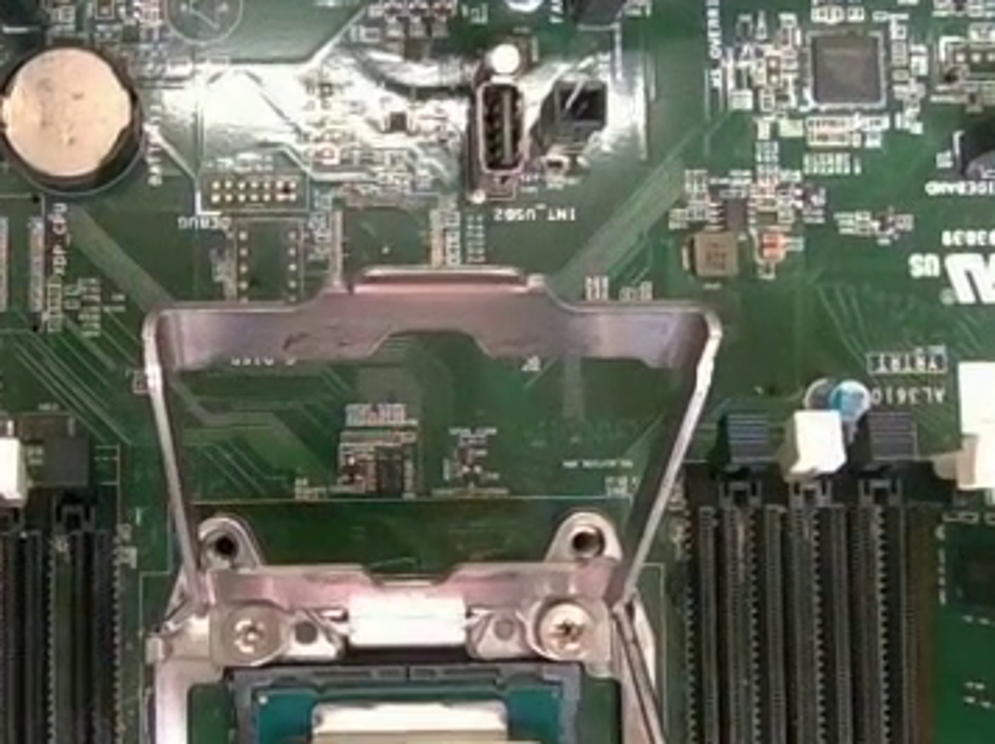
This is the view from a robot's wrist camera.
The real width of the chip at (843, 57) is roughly 0.012 metres.
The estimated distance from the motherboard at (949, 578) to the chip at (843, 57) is 0.082 metres.
